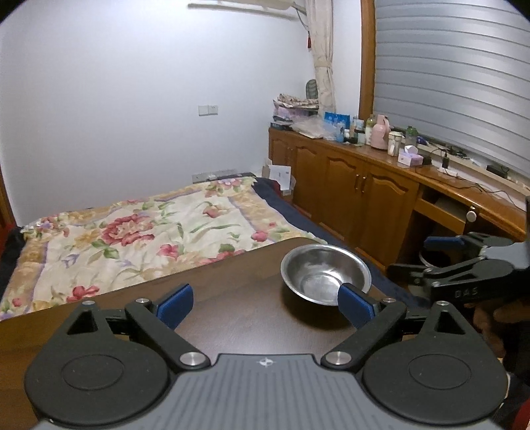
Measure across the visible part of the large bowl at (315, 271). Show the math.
True size ≈ 13.7 cm
Edge pixels: (280, 265), (371, 283)
Size in pixels = √((371 - 280)² + (283 - 265)²) = 93 px
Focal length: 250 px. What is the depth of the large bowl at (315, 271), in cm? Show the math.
Distance from the camera = focal length × true size / size in pixels = 250 × 13.7 / 93 = 36.8 cm
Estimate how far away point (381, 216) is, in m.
1.365
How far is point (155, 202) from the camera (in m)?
1.260
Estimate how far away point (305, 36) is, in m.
1.940
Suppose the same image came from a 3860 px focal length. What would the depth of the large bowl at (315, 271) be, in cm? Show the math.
Distance from the camera = focal length × true size / size in pixels = 3860 × 13.7 / 93 = 568.6 cm
